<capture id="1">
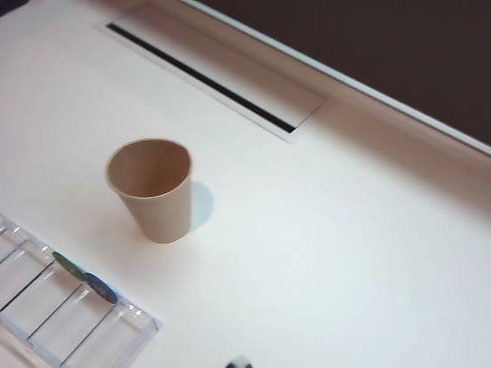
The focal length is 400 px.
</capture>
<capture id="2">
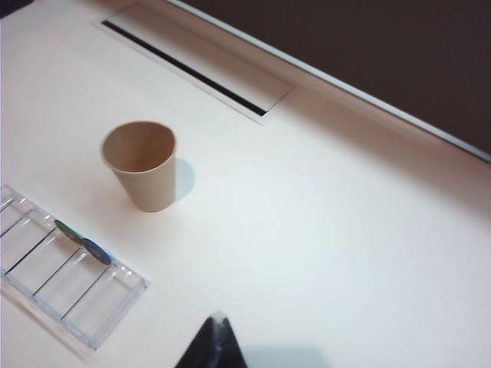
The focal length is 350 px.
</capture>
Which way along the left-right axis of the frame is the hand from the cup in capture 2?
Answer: right
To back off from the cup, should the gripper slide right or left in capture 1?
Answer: right
